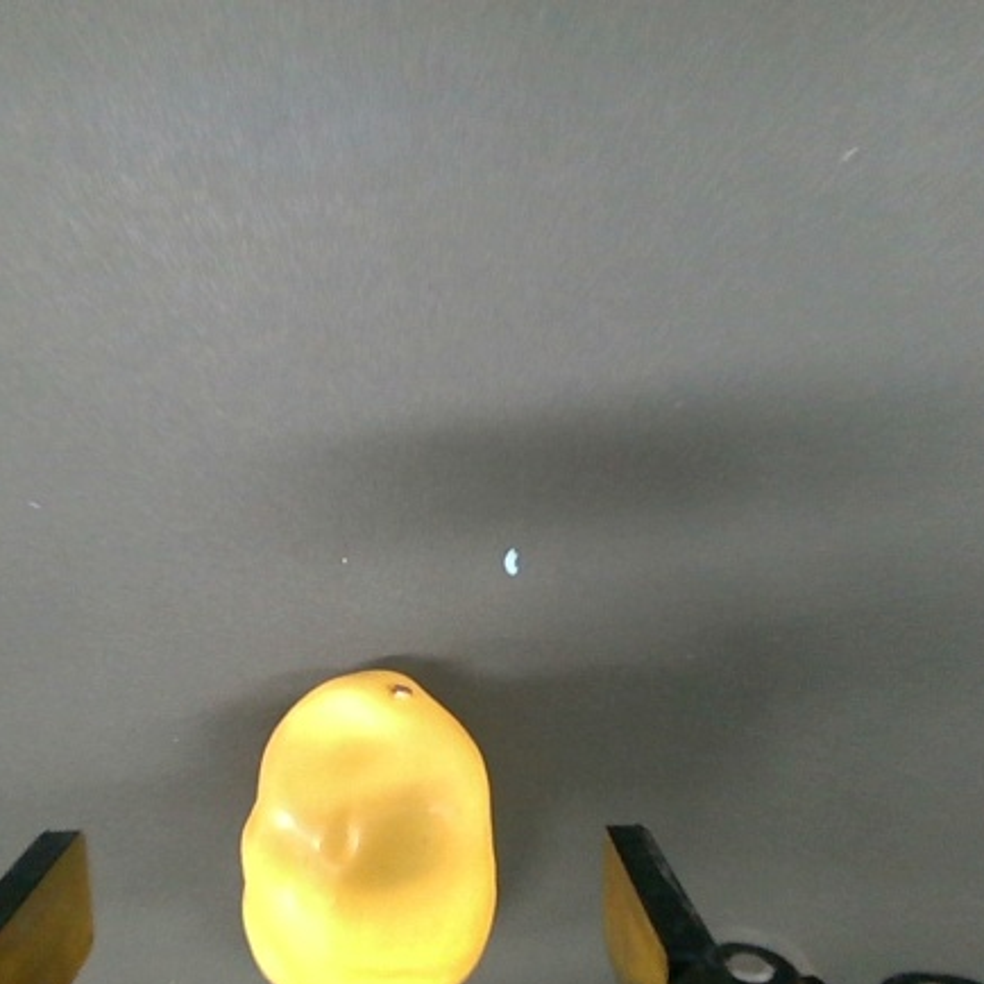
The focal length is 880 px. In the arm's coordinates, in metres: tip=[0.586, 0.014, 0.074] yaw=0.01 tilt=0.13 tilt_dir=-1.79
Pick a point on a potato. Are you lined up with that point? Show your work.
Potato: pixel (368, 851)
Spot straight below the gripper: (360, 808)
Gap right in the image ≈ 0.002 m
Gap up in the image ≈ -0.009 m
Image right, in the arm's axes = (cos(yaw), sin(yaw)) = (cos(0.01), sin(0.01)) = (1.000, 0.010)
Image up, in the arm's axes = (-sin(yaw), cos(yaw)) = (-0.010, 1.000)
Move = gap right × image right + gap up × image up = 0.002 × (1.000, 0.010) + (-0.009) × (-0.010, 1.000) = (0.002, -0.009) m
Target = tip + move = (0.586, 0.014) + (0.002, -0.009) = (0.588, 0.005) m
Length of the move = √(0.002² + (-0.009)²) = 0.009 m
Lined up (within 0.02 m)? 0.009 < 0.02, so yes
